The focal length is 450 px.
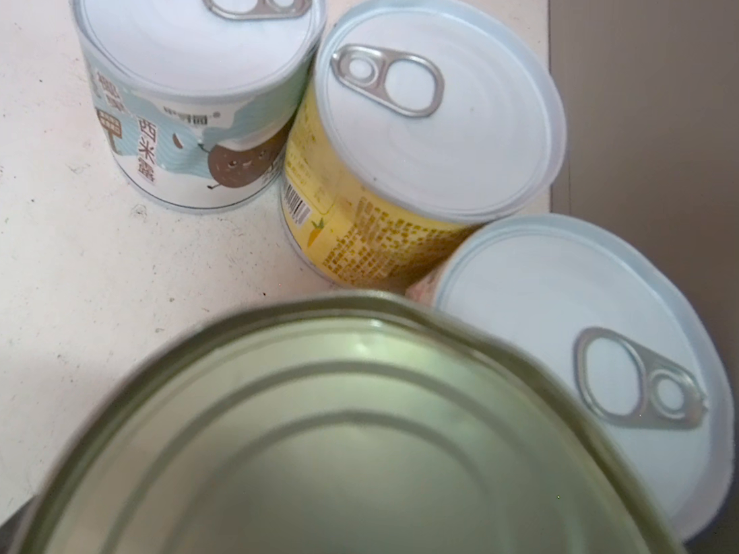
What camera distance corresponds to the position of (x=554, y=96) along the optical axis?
0.502 feet

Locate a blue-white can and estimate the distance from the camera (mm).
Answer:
(193, 149), 130 mm

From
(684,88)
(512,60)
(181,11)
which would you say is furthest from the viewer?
(684,88)

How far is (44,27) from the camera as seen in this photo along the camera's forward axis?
165 mm

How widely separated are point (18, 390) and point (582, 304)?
165 mm

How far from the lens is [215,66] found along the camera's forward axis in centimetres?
11.8

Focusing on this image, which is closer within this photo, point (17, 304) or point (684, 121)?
point (17, 304)

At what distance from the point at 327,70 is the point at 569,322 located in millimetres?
90

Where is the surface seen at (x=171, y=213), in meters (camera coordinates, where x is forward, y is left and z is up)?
(0.161, 0.076, 0.023)

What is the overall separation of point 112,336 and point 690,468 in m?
0.159

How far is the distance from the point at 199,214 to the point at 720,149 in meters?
0.164

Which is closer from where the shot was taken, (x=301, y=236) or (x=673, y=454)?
(x=673, y=454)

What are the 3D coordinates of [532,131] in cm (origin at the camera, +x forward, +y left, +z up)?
(14.6, -4.5, 4.0)

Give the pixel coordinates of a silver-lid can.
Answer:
(348, 499)

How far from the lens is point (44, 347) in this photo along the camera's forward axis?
130 millimetres

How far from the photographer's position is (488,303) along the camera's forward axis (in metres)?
0.122

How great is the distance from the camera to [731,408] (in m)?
0.132

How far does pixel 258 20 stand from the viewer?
0.126 metres

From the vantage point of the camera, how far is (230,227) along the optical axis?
167mm

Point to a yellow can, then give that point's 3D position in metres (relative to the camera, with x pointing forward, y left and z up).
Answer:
(368, 219), at (0.136, 0.002, 0.016)
